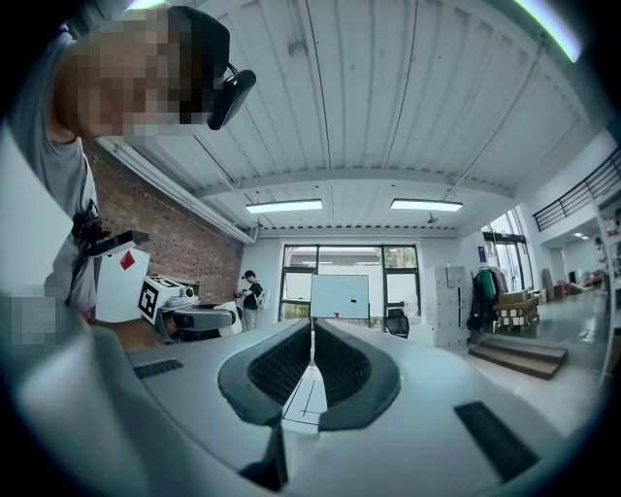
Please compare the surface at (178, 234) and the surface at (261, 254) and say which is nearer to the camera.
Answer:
The surface at (178, 234)
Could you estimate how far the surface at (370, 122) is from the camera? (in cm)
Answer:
Around 115 cm
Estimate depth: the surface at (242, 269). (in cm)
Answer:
Around 373 cm
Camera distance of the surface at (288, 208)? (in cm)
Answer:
Around 214 cm
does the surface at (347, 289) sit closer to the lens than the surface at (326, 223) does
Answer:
Yes
